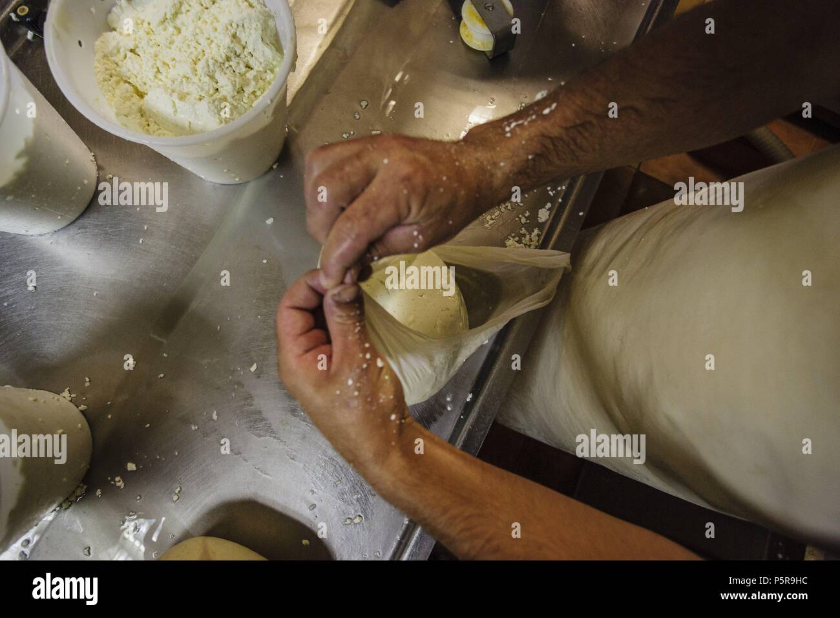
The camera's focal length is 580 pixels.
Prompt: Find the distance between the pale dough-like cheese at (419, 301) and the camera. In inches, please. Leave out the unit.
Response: 19.7

